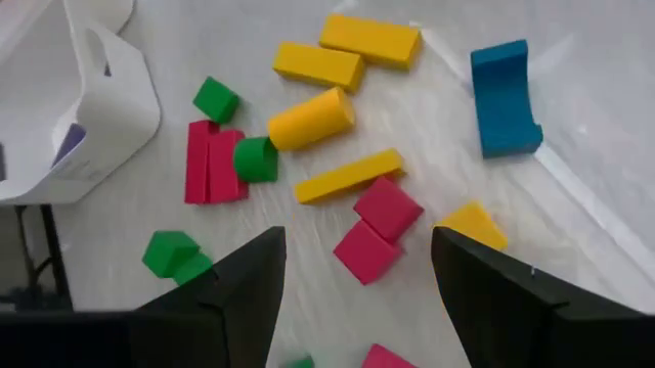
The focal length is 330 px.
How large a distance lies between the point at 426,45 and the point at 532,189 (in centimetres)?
12.2

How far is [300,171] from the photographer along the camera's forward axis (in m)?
0.269

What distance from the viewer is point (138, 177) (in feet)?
1.161

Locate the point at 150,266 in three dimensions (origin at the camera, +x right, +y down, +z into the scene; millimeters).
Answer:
(-150, 72, 284)

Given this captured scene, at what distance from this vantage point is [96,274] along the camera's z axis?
14.24 inches

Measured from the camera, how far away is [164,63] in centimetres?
36.3

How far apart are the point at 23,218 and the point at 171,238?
11.65 inches

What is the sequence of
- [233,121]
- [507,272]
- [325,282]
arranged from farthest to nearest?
[233,121]
[325,282]
[507,272]

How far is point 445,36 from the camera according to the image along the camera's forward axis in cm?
23.3

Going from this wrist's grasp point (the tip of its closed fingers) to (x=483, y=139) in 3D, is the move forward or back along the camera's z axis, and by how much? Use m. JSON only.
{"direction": "forward", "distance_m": 0.083}

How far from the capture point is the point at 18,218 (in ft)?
1.397

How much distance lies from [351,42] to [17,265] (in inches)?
18.39

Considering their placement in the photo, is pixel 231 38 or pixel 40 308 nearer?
pixel 231 38

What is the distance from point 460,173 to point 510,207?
3.6 cm

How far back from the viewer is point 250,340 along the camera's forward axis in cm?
6.9

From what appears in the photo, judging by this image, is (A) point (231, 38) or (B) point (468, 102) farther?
(A) point (231, 38)

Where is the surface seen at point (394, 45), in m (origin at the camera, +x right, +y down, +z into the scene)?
(0.048, -0.097, 0.233)

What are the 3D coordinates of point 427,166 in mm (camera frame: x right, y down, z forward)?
(69, -12, 226)

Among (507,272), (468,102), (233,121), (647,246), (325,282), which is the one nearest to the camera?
(507,272)

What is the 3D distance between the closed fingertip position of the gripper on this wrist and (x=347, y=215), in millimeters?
137

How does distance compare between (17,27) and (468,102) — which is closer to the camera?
(468,102)

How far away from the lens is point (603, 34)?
19.3 cm

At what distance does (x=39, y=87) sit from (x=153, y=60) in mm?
141

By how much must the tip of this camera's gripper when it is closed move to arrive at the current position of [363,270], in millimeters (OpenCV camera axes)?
(13, 35, 95)

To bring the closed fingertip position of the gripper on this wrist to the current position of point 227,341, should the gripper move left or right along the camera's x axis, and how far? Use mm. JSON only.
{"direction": "left", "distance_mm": 28}

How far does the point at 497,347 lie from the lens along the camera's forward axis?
0.073 m

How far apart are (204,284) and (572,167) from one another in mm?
210
